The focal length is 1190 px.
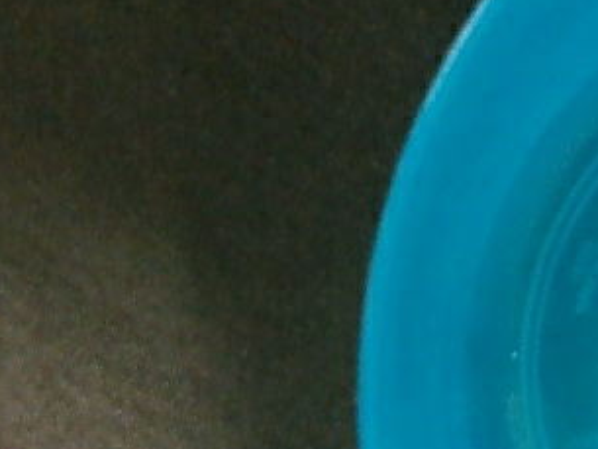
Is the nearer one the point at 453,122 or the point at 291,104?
the point at 453,122

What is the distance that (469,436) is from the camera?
0.14 metres

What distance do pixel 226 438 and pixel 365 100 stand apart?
0.149ft

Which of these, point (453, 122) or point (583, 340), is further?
point (583, 340)

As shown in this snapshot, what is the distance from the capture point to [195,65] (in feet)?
0.49

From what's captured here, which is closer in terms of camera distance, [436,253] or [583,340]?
[436,253]

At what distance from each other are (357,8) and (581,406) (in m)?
0.06

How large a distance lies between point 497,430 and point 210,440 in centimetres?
3.5

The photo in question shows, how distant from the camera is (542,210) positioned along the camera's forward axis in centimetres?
14.4

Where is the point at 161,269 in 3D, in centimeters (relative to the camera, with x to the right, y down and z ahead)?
(-1.7, 0.6, 15.0)

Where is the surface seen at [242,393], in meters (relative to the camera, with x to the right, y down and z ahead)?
(-0.007, 0.021, 0.148)

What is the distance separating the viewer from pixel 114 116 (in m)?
0.15

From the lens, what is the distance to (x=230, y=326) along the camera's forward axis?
148mm

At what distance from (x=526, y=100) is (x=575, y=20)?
0.01 m

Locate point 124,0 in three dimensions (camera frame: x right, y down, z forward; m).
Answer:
(-0.022, -0.028, 0.152)

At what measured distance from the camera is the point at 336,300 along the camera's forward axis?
0.15 meters

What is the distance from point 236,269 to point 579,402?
4.5 cm

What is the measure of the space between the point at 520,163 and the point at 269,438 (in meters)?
0.05

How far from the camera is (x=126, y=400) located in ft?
0.49

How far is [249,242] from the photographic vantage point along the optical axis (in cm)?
14.9

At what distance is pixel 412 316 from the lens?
11.5 cm
